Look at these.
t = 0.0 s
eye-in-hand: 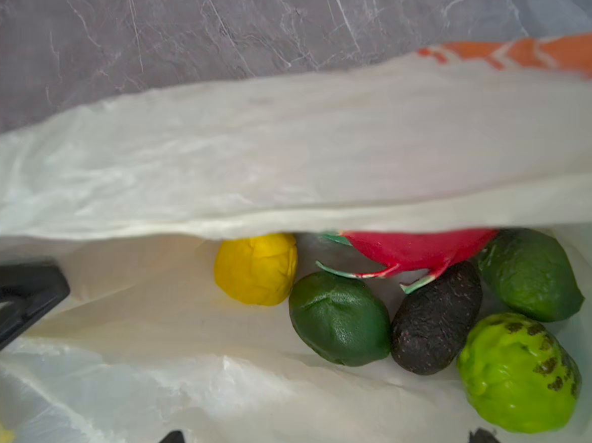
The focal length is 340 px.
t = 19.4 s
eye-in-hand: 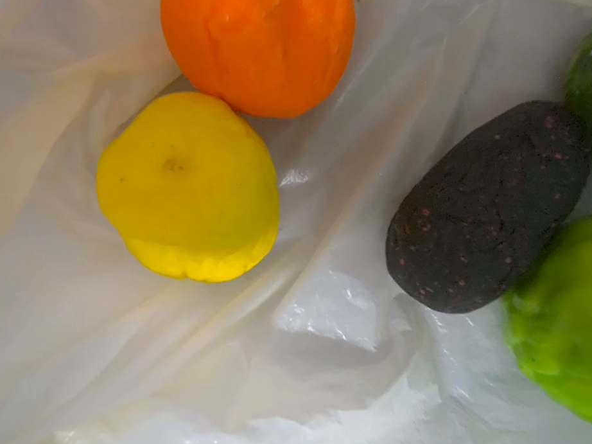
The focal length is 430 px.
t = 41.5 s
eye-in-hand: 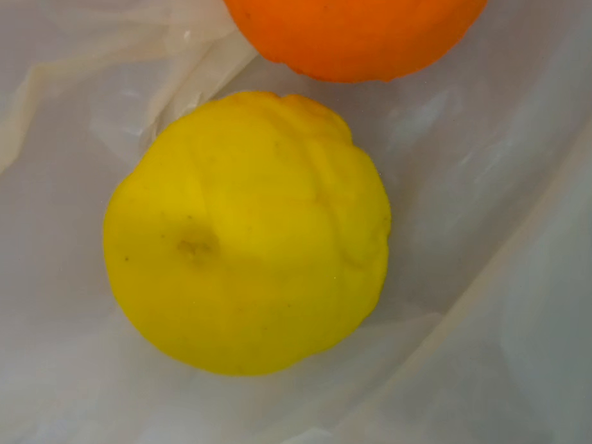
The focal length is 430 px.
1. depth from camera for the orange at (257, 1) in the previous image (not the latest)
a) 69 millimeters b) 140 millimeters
b
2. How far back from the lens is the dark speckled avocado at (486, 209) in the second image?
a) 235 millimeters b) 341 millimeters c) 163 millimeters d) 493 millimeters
c
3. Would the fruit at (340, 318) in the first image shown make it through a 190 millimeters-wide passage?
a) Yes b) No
a
